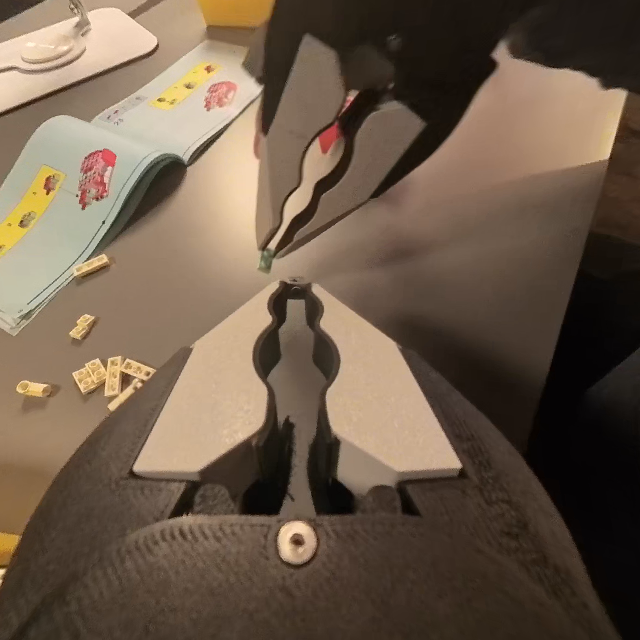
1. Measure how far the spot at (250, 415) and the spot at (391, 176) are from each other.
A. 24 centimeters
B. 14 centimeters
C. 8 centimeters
B
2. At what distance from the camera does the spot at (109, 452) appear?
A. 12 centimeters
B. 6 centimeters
B
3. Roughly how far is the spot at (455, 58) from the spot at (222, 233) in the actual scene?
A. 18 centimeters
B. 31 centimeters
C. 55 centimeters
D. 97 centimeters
A
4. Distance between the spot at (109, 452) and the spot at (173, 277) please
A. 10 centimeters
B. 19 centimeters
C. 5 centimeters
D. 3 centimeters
B
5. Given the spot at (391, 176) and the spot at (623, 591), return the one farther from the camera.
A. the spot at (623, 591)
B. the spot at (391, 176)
A
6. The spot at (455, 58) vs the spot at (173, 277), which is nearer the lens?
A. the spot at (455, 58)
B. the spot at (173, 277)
A
